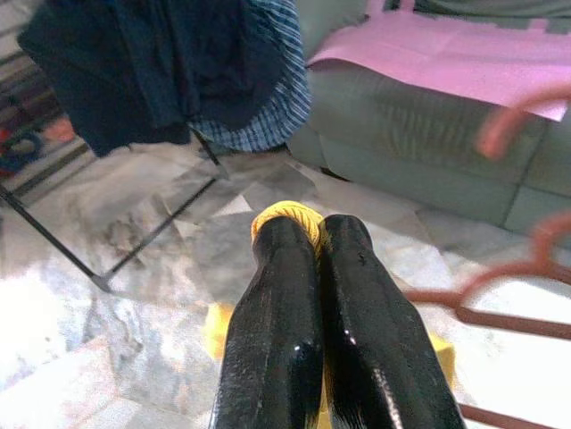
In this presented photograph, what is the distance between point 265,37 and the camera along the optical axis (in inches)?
25.08

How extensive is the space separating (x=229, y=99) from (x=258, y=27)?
0.139 metres

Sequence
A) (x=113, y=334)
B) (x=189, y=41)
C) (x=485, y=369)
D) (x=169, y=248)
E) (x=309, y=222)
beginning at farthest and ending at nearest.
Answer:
(x=169, y=248)
(x=113, y=334)
(x=485, y=369)
(x=189, y=41)
(x=309, y=222)

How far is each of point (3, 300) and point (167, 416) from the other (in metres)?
0.732

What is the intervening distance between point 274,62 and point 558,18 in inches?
32.59

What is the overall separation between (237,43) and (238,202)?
2.193ft

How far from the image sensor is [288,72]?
69.3cm

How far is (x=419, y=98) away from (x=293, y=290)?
2.654 feet

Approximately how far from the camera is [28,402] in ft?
2.923

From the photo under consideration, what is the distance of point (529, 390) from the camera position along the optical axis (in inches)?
28.58

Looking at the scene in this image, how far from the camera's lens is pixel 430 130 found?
2.631ft

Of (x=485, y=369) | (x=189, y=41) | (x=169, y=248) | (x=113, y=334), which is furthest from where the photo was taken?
(x=169, y=248)

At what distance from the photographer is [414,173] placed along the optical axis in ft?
3.078

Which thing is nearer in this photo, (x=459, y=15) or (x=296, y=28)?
(x=296, y=28)

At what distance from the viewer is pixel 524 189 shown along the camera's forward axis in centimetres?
81.3

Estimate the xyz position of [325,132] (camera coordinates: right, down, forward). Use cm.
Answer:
(10.4, -22.6, 100.5)

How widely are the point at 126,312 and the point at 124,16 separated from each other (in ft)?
2.525

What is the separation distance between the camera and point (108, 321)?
1.006 m

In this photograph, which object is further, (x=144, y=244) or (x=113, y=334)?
(x=144, y=244)

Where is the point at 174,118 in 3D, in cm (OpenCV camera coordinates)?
(-20.9, -17.6, 66.3)

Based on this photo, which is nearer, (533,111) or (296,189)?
(533,111)

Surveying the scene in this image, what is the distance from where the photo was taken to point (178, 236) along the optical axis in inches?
46.48

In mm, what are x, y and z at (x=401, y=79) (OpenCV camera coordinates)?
(247, -292, 784)
